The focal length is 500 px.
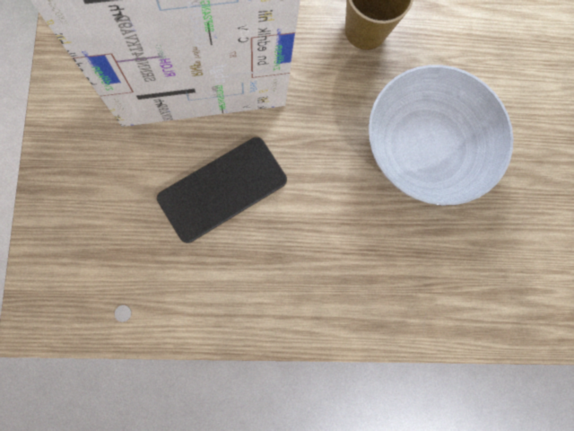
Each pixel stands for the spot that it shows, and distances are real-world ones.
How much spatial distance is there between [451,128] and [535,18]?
21.7 centimetres

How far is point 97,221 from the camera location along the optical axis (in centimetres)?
62.0

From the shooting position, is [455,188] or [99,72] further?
[455,188]

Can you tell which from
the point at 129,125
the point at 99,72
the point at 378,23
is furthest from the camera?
the point at 129,125

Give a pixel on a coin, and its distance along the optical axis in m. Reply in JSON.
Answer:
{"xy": [123, 313], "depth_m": 0.599}

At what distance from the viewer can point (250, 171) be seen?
0.635m

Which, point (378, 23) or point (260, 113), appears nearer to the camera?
point (378, 23)

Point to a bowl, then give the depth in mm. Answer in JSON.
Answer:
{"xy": [440, 135], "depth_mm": 664}

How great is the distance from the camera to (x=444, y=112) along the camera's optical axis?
66.7 cm

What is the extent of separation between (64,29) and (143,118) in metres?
0.209

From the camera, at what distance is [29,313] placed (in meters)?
0.594

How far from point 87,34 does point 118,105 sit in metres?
0.150

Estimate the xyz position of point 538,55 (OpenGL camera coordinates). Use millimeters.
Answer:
(352, 224, -700)

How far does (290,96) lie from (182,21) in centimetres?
24.5

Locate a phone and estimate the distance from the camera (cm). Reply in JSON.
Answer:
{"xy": [221, 189], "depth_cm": 62.8}

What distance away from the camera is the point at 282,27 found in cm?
47.6

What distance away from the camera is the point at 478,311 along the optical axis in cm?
62.7

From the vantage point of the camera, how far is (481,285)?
633mm

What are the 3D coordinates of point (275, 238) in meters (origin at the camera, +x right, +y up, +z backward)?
(-0.014, -0.029, -0.629)

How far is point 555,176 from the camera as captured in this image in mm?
668
